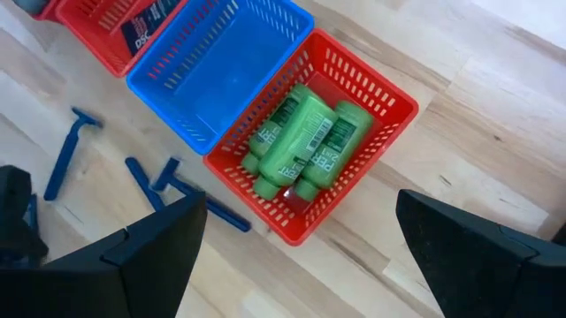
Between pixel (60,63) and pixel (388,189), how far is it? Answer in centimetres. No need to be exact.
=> ~41cm.
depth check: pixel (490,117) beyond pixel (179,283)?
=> Yes.
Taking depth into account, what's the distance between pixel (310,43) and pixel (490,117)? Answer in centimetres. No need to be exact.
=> ~18cm.
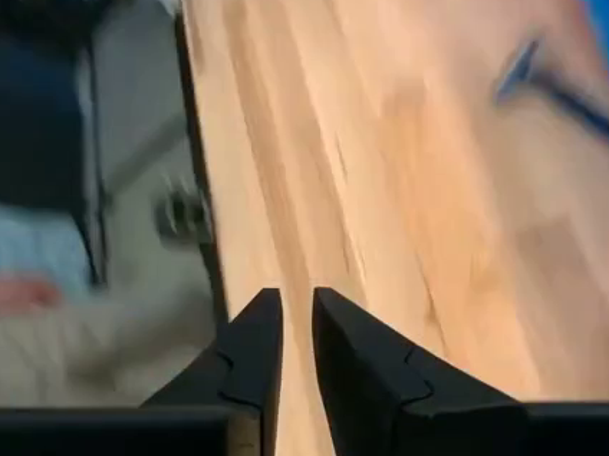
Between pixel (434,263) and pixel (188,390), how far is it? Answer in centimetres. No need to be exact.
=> ~27cm.
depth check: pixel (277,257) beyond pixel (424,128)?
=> Yes.
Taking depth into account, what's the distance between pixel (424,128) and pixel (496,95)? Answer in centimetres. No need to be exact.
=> ~5cm.
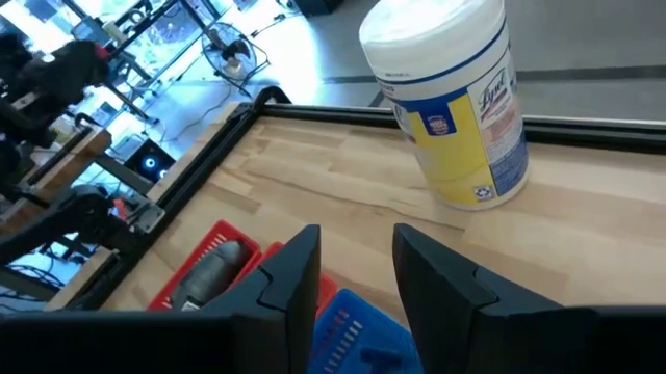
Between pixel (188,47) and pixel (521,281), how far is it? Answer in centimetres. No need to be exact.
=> ~442cm.
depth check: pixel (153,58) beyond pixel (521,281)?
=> Yes.
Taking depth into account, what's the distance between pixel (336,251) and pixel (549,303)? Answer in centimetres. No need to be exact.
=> ~36cm.
